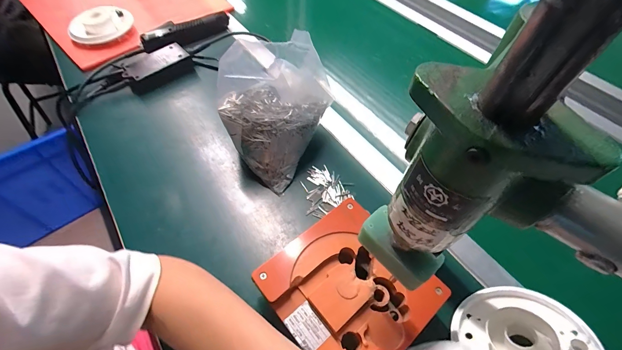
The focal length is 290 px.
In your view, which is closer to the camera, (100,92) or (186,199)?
(186,199)

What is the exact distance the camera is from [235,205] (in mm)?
412

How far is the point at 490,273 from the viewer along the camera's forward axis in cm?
35.5

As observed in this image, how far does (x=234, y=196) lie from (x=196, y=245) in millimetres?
83

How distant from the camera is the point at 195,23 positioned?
63.9 cm

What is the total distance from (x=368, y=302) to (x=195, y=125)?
1.309ft

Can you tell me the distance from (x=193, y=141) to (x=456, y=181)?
1.462 feet

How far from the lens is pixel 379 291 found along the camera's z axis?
12.05 inches

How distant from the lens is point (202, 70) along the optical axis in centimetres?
58.6

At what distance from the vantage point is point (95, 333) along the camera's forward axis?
22.2 centimetres

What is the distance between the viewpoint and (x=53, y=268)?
20.4cm

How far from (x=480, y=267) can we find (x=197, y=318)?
0.330 metres

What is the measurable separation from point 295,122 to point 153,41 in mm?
407

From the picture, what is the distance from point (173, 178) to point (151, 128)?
0.407 ft

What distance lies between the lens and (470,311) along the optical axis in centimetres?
33.5

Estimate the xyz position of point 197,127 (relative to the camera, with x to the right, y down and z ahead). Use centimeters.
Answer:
(-19.8, -8.3, 49.9)

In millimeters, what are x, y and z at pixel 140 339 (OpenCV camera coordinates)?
(-282, 272, 473)

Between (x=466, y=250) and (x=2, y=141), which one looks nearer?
(x=466, y=250)

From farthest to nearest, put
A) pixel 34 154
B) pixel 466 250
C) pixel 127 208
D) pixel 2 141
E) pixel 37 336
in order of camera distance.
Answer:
pixel 2 141, pixel 34 154, pixel 127 208, pixel 466 250, pixel 37 336

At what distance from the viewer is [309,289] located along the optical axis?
0.977 feet

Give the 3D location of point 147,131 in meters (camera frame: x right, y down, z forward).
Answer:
(-0.283, -0.076, 0.497)

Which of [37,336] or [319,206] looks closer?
[37,336]

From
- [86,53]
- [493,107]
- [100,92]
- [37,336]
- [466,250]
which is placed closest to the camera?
[493,107]
